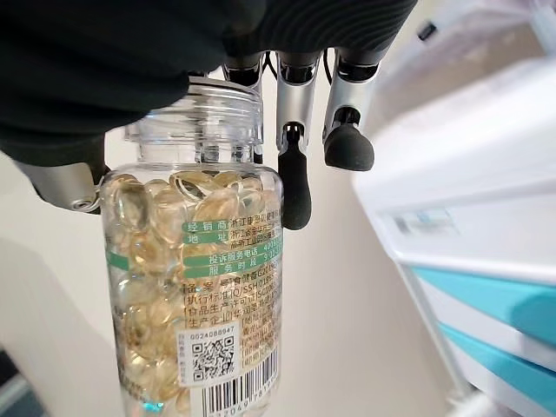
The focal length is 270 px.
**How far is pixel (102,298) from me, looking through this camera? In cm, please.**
52.4 centimeters

